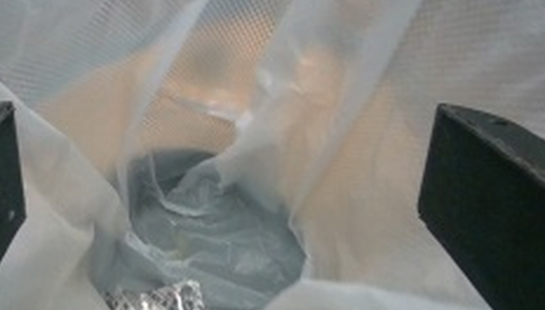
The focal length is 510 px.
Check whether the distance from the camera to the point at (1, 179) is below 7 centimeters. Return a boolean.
False
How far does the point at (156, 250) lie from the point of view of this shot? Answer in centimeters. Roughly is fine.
37 centimeters.
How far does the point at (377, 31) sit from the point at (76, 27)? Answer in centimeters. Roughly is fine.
14 centimeters.
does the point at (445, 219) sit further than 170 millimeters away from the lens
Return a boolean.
False
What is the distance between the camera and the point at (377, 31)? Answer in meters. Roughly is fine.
0.25 meters.
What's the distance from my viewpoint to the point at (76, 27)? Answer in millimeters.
232 millimeters.
